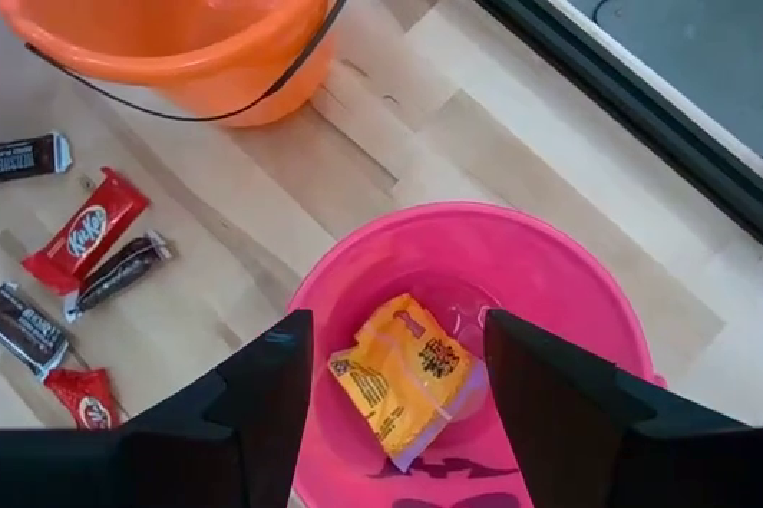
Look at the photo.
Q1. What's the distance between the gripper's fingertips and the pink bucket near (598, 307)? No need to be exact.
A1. The distance from the fingertips to the pink bucket near (598, 307) is 12 cm.

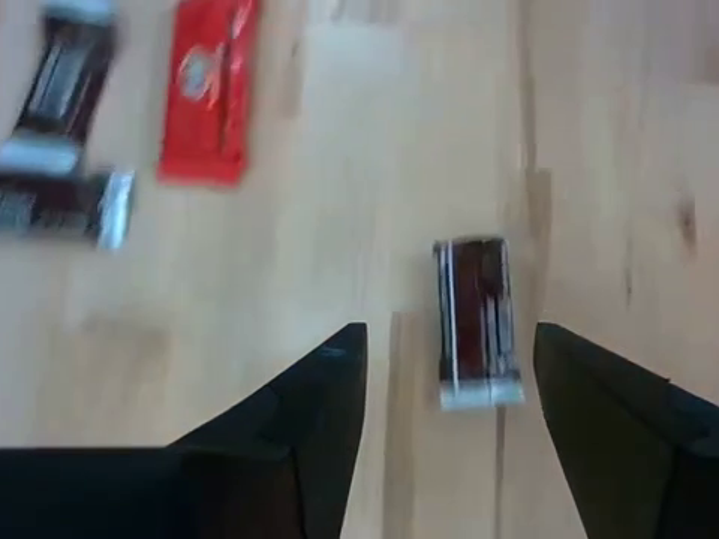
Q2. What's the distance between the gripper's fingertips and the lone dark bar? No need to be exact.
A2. The distance from the fingertips to the lone dark bar is 9 cm.

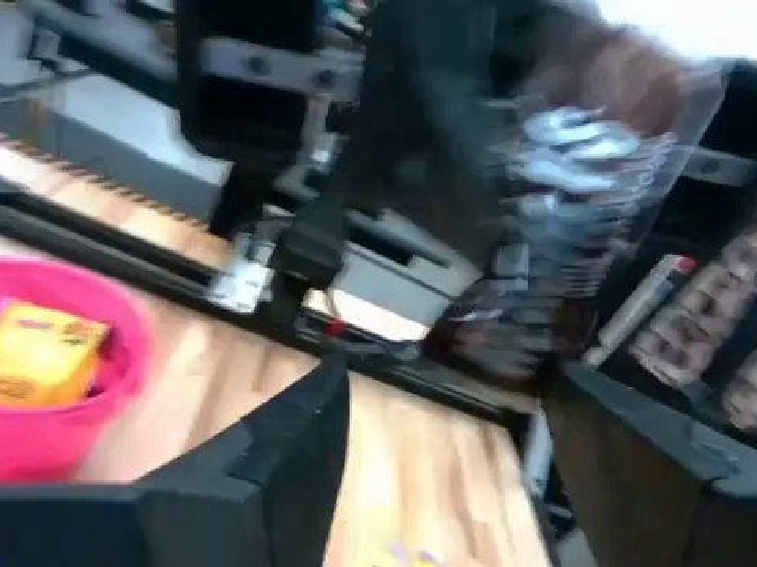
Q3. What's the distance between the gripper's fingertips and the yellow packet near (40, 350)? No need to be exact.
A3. The distance from the fingertips to the yellow packet near (40, 350) is 38 cm.

